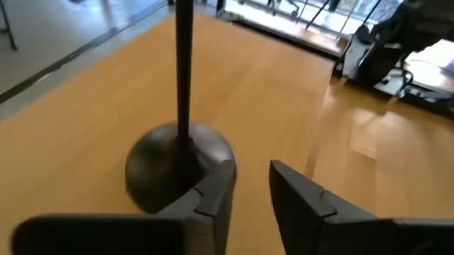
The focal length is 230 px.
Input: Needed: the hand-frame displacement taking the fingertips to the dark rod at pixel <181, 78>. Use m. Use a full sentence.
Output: To bring the fingertips to the dark rod at pixel <181, 78>, the gripper must move 0.028 metres to the left, 0.044 metres up and 0.009 metres back.
